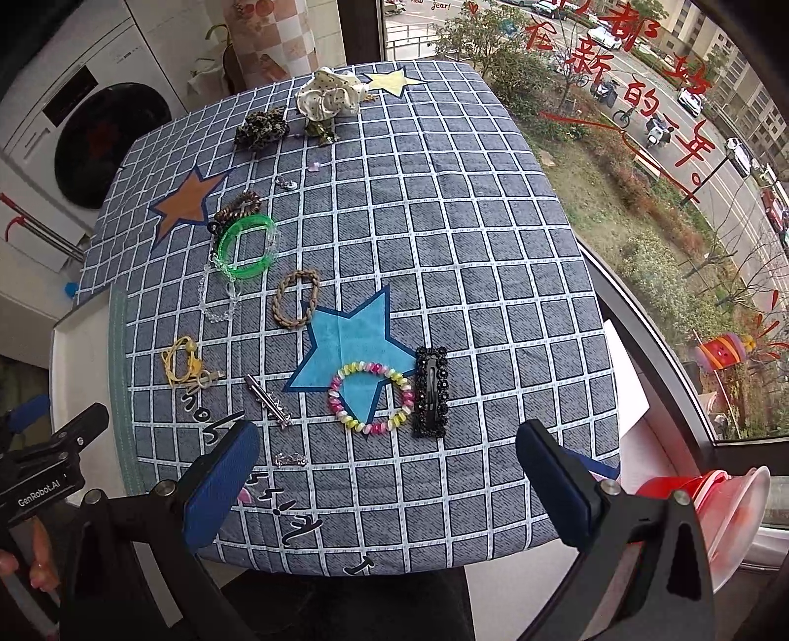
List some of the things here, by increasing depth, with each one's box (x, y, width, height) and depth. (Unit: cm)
- silver hair clip: [273, 452, 34, 15]; 25.1 cm
- colorful beaded bracelet: [327, 361, 87, 74]; 25.4 cm
- silver hair clip: [244, 374, 47, 56]; 26.0 cm
- black beaded hair clip: [413, 347, 36, 91]; 26.4 cm
- brown braided bracelet: [272, 270, 48, 59]; 28.2 cm
- white scrunchie: [296, 68, 71, 54]; 29.7 cm
- clear beaded bracelet: [198, 254, 43, 69]; 29.8 cm
- green bangle: [215, 214, 62, 65]; 31.3 cm

